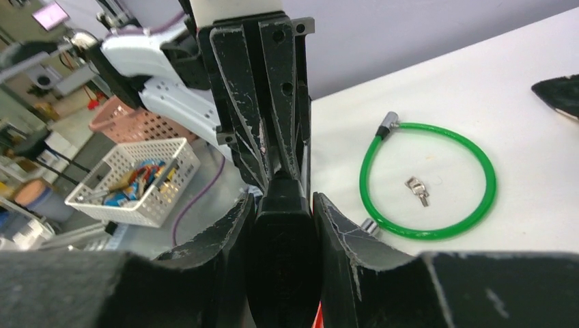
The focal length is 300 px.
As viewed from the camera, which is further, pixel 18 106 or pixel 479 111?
pixel 18 106

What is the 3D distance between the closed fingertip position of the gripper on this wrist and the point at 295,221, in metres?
0.043

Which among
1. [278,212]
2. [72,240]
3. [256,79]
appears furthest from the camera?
[72,240]

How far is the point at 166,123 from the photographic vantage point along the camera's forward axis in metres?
0.794

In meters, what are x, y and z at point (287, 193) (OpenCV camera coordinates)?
(0.000, 0.013, 0.131)

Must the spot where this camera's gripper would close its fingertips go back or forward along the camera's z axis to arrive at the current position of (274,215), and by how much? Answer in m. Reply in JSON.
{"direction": "back", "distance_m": 0.043}

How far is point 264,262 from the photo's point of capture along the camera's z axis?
10.8 cm

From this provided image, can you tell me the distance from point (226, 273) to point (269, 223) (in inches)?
1.18

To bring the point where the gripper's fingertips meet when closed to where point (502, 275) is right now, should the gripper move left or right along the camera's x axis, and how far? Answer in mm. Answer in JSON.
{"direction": "right", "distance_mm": 26}

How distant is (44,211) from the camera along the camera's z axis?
263.8cm

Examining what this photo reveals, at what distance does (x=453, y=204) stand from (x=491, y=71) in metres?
0.301

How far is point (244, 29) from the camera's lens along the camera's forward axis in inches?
7.20

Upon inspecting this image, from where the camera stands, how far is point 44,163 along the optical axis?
2.943 metres

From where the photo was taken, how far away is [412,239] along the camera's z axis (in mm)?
387

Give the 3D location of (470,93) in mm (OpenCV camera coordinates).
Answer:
(323, -125, 517)

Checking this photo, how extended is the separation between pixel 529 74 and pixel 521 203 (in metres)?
0.265

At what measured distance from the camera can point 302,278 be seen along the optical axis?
0.108 metres

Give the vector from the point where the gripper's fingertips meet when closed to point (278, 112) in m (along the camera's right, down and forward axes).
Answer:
(-0.005, -0.051, 0.040)

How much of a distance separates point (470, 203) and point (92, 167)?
3840 mm

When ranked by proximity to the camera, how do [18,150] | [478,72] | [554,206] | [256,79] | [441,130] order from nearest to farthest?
[256,79], [554,206], [441,130], [478,72], [18,150]

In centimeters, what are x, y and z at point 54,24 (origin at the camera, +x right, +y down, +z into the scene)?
(-276.9, -165.9, 346.8)

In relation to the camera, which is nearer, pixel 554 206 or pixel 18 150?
pixel 554 206

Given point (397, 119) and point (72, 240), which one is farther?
point (72, 240)

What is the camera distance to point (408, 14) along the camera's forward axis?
613mm

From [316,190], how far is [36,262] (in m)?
0.510

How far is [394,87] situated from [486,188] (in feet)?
1.028

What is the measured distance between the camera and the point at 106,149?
354.0 cm
